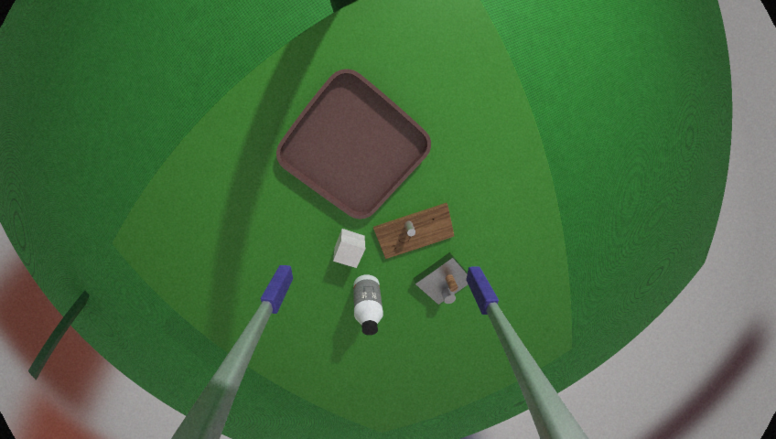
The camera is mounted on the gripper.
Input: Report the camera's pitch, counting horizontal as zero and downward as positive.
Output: 62°
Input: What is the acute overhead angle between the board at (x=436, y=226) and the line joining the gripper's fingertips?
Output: 19°
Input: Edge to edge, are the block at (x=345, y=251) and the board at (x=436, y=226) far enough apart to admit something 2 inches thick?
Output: No
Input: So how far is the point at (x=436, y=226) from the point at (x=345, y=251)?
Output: 7 inches
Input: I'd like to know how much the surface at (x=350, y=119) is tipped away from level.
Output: 0°
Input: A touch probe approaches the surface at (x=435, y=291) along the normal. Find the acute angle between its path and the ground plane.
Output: 90°
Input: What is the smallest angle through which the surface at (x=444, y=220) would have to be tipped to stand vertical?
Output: 90°
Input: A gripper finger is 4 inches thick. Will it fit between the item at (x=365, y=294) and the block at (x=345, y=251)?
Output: No
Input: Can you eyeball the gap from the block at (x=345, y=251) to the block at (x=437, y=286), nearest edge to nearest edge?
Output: 6 inches
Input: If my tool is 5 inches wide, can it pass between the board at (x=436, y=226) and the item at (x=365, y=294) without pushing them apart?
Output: No
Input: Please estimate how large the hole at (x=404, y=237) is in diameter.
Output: 1 inch
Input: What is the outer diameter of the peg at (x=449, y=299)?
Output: 1 inch
